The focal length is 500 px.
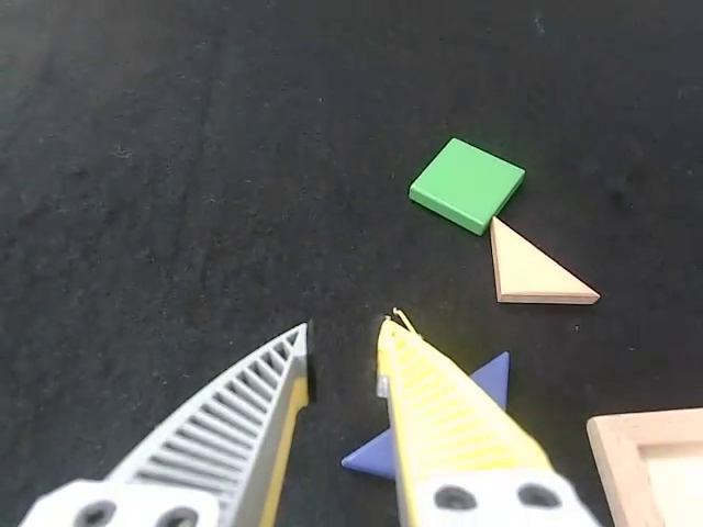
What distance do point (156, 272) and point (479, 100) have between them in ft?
0.553

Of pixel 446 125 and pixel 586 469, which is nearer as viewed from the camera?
pixel 586 469

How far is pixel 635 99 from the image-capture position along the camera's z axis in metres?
0.236

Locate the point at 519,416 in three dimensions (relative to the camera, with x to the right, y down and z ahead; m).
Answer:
(0.059, 0.053, 0.166)

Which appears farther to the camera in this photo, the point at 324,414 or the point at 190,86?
the point at 190,86

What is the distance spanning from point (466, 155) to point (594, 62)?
0.097 metres

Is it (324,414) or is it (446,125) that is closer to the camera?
(324,414)

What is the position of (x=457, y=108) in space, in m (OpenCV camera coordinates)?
(0.056, -0.072, 0.241)

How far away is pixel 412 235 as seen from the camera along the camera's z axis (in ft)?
0.673

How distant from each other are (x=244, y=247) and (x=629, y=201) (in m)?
0.160

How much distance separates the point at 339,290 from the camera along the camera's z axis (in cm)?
19.4

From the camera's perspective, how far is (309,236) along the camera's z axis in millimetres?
208

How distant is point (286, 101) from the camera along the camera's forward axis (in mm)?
251

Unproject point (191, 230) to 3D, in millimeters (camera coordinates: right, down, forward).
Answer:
(-63, -12, 213)

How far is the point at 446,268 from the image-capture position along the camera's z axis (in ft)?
0.644

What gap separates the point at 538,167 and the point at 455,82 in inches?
2.52

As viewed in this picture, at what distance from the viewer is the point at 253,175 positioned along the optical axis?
0.227 m

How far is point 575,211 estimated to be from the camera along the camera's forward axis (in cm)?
20.6

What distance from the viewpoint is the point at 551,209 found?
207mm

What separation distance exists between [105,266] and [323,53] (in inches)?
6.14

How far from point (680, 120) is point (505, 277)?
0.409ft

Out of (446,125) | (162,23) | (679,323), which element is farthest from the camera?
(162,23)

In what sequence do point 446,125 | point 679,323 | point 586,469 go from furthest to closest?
point 446,125
point 679,323
point 586,469
